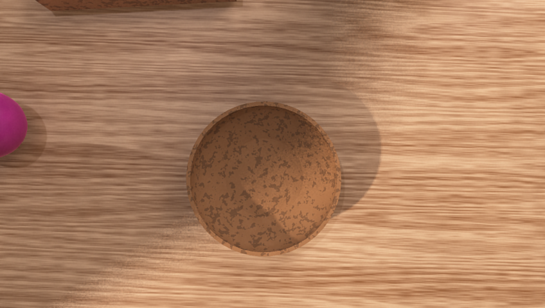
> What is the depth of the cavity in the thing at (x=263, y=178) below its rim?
2.0cm.
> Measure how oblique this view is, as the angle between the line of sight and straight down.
1°.
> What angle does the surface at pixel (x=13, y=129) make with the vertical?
15°.
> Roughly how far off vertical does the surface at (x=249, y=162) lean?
90°.
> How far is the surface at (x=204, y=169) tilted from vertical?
49°.
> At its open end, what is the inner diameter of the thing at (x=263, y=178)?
9.0cm.
